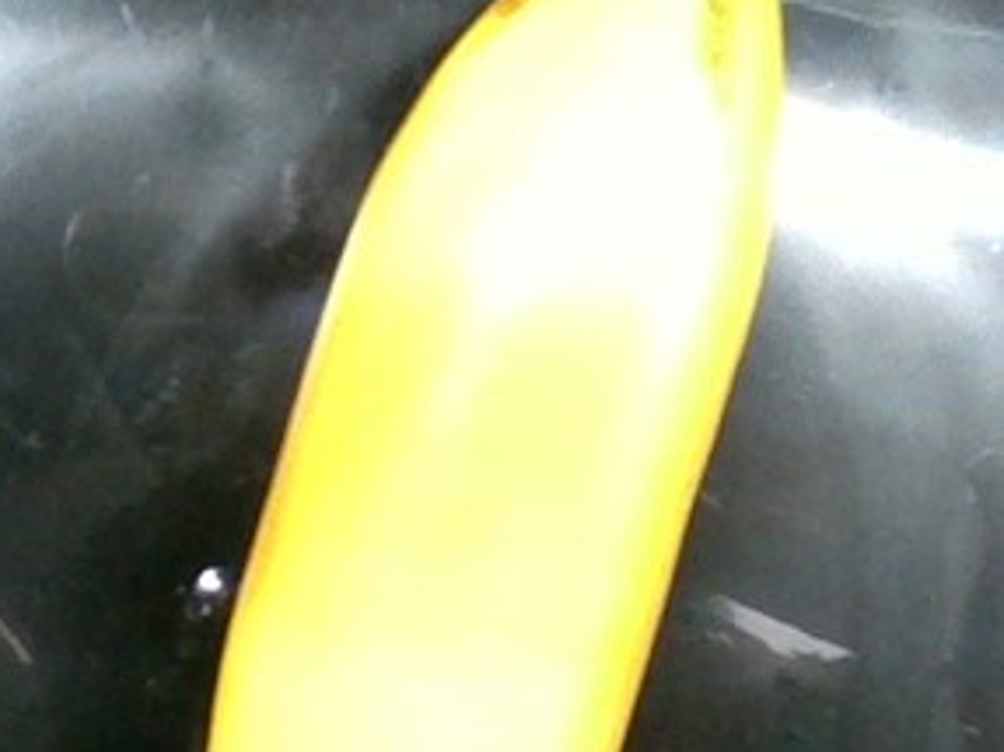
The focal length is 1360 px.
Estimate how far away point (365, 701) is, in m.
0.112
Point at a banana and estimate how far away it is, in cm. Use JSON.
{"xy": [543, 299], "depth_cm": 10.9}
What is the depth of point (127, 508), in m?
0.152
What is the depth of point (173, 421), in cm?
15.1
